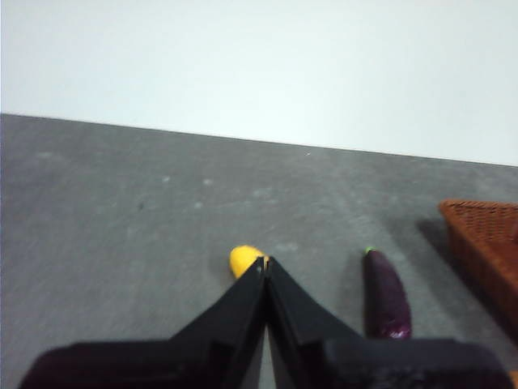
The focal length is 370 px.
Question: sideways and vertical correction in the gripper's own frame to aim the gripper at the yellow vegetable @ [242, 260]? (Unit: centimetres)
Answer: Left by 2.5 cm and down by 13.6 cm.

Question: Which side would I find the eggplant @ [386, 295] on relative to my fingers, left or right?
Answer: Right.

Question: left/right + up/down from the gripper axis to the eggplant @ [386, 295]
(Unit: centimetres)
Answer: Right by 12.9 cm and down by 16.6 cm.

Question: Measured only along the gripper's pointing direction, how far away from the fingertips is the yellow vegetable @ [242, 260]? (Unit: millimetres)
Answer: 237 mm.

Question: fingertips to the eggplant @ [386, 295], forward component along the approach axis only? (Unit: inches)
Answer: 8.5 in.

